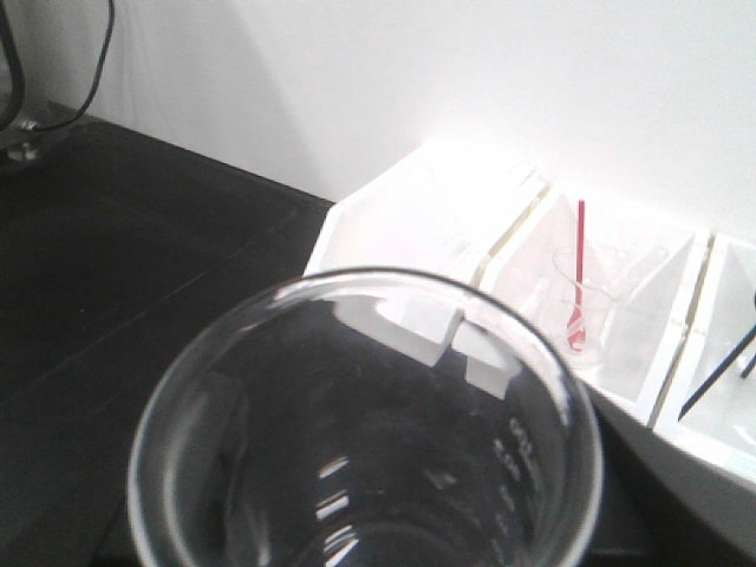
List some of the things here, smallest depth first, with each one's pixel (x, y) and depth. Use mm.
- white plastic bin: [719, 430]; 475 mm
- white plastic bin: [646, 267]; 571 mm
- red utensil: [575, 328]; 592 mm
- white plastic bin: [443, 208]; 696 mm

